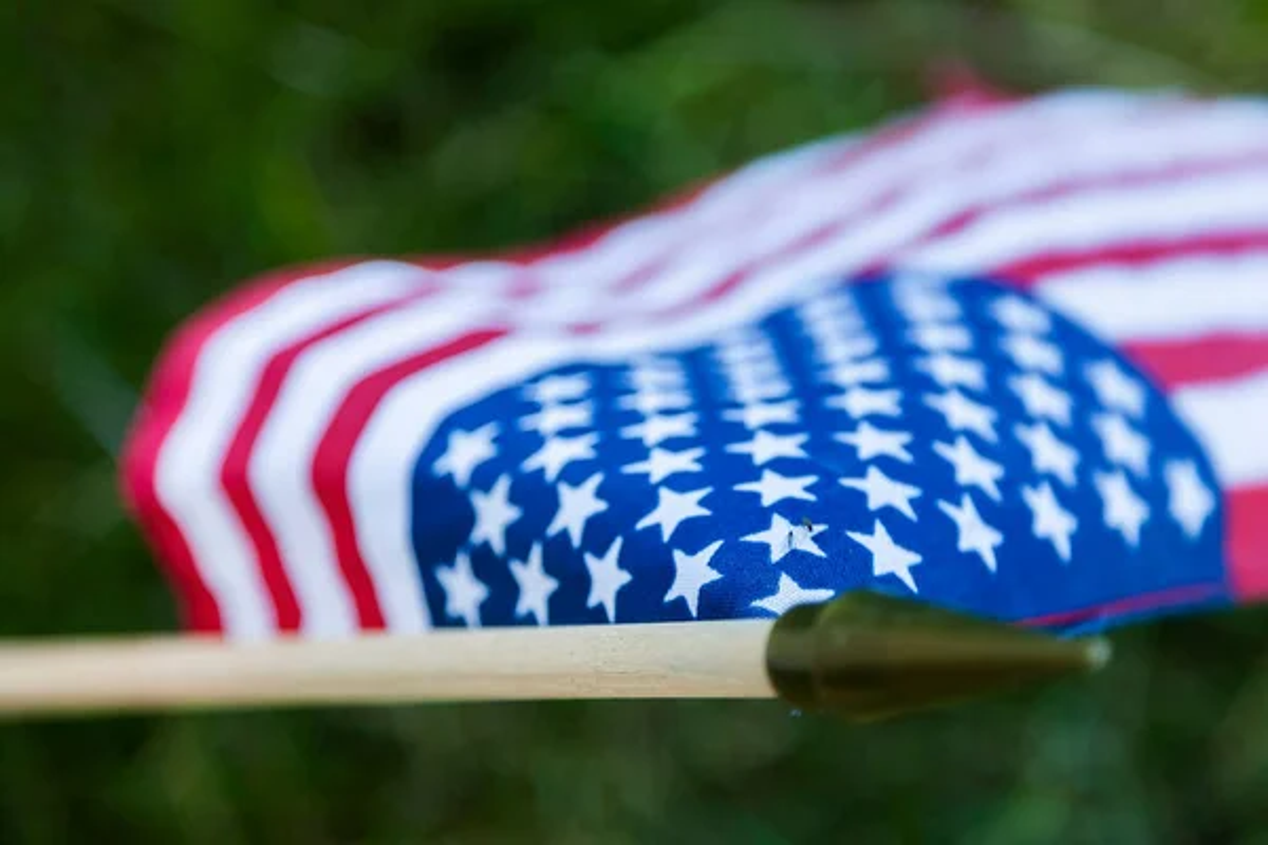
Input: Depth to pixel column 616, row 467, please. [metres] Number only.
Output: 0.217
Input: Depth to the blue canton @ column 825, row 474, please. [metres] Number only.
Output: 0.210
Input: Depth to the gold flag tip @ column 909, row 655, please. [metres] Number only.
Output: 0.176
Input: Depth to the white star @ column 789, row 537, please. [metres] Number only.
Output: 0.199
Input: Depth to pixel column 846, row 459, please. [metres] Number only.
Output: 0.214
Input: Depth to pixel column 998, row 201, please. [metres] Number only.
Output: 0.287
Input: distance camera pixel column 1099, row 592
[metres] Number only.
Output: 0.226
